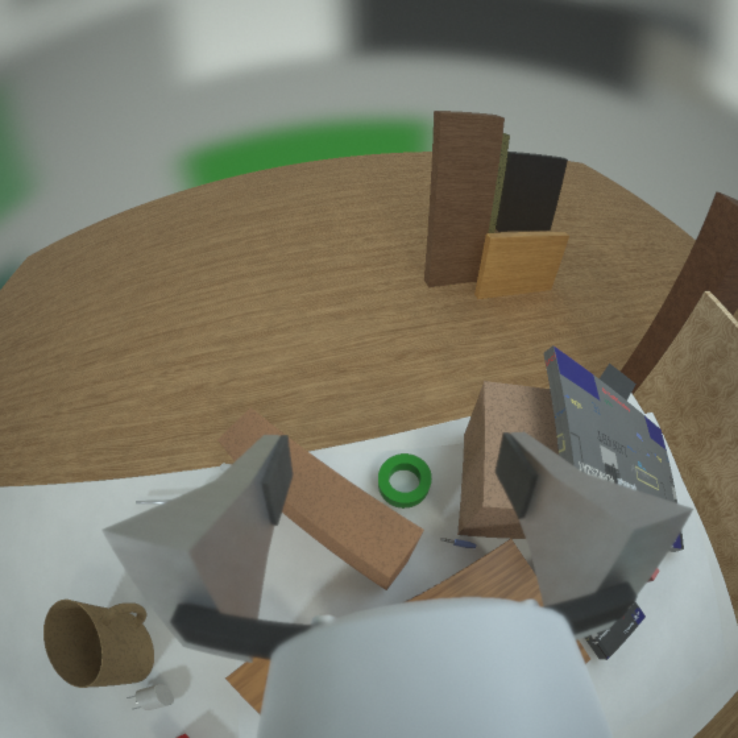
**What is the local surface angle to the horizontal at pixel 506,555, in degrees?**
0°

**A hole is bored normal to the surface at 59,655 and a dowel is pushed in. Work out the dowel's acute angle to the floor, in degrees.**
0°

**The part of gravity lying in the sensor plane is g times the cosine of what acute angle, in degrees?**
50°

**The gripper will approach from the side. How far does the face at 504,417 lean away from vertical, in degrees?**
90°

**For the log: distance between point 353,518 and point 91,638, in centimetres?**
36.2 cm

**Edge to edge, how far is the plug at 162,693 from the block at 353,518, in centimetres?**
23.5 cm

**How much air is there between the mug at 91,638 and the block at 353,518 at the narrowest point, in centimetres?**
17.6 cm

